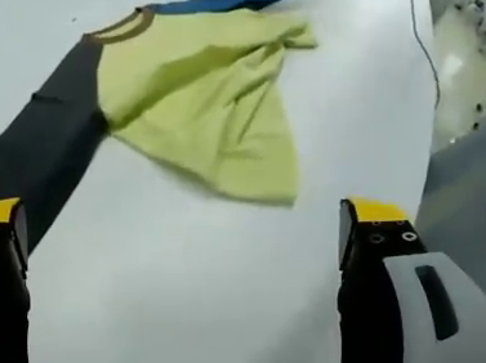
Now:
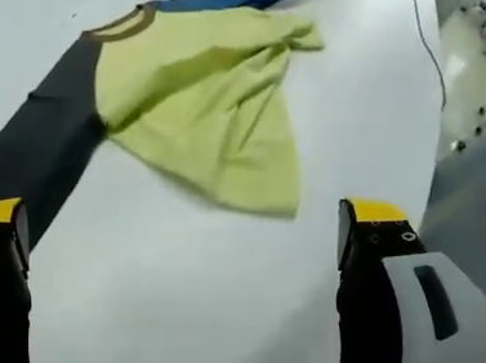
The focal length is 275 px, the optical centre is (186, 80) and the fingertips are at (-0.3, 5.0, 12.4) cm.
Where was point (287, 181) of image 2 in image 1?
[285, 171]
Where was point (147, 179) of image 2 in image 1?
[149, 172]
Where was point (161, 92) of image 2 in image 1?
[161, 90]
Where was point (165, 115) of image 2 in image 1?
[165, 111]
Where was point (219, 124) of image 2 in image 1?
[218, 119]
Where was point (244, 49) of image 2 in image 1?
[240, 48]
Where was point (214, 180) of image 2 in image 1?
[214, 172]
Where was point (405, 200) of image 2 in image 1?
[401, 196]
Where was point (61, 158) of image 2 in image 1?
[63, 159]
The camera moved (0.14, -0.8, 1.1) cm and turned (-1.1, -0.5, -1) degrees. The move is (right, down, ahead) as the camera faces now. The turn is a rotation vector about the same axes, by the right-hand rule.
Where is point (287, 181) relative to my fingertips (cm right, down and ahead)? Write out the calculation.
Match in image 1: (285, 171)
Lens distortion: too large to triangulate
Depth ≈ 21.9 cm
Right of the camera ≈ 8.9 cm
Down from the camera ≈ 8.9 cm
From the fingertips = (right, down, depth) − fingertips = (8.9, 8.9, 21.9) − (-0.3, 5.0, 12.4) = (9.2, 3.9, 9.5) cm
Is that point where the fingertips would close? no
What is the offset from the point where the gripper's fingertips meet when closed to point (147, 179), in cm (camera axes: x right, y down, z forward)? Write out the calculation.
Match in image 1: (149, 172)
Lens distortion: small
Without the rotation = (149, 172) rotated by (1.1, 0.5, 1) degrees = (150, 165)
Parallax in y = 165 − 179 = -14 px
Pixels from centre = 165 − 80 = 85 px
Depth = (focal length × move down − pixels from centre × move ahead) ÷ parallax = (275 × (-0.8) − 85 × 1.1) ÷ (-14) = (-220 − 93.5) ÷ (-14) = -313.5 ÷ (-14) = 22.4 cm
Right of the camera ≈ -3.4 cm
Down from the camera ≈ 8.5 cm
From the fingertips = (right, down, depth) − fingertips = (-3.4, 8.5, 22.4) − (-0.3, 5.0, 12.4) = (-3.1, 3.5, 10.0) cm
Is that point where the fingertips would close? no
